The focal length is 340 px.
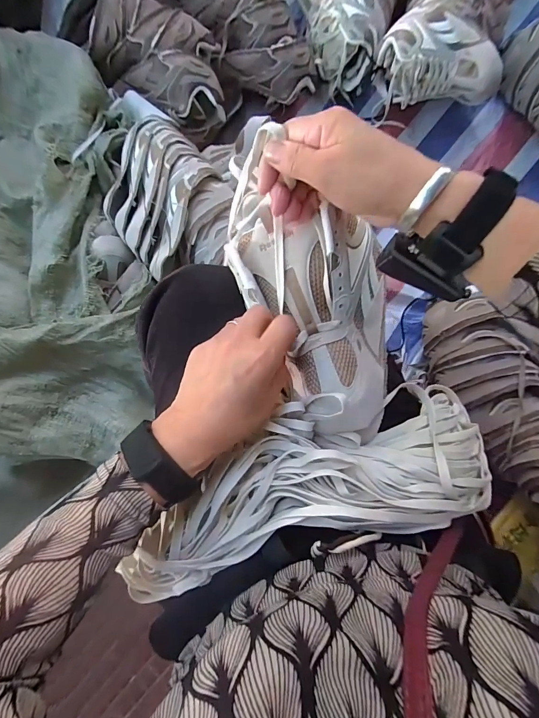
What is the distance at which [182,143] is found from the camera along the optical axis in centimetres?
59.7

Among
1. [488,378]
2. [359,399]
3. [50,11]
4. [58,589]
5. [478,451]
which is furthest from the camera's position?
[50,11]

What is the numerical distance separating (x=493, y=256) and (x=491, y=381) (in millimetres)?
532

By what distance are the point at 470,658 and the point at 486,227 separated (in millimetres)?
224

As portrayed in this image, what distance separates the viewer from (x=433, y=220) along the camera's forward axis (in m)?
0.223

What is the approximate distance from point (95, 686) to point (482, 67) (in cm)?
118.1

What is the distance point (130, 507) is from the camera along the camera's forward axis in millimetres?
231

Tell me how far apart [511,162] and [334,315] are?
86.5 centimetres

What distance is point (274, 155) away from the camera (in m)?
0.254

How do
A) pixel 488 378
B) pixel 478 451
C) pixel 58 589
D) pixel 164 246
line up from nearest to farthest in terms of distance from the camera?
1. pixel 58 589
2. pixel 478 451
3. pixel 164 246
4. pixel 488 378

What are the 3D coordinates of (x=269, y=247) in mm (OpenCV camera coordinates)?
(-1, -103, 317)

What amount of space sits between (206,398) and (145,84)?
772 millimetres

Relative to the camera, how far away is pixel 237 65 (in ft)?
2.421

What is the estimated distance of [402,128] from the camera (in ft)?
2.692

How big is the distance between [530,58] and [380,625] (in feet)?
3.526

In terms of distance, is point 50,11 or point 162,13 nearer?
point 162,13

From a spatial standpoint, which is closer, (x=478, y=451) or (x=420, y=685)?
(x=420, y=685)

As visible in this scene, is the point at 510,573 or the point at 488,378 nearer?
the point at 510,573

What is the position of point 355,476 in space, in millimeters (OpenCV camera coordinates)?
(73, 100, 296)

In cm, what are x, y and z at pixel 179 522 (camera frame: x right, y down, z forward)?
(-7.6, 13.8, 29.3)

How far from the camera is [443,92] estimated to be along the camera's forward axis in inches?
28.88

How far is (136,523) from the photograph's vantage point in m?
0.231

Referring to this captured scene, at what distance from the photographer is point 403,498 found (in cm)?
28.8
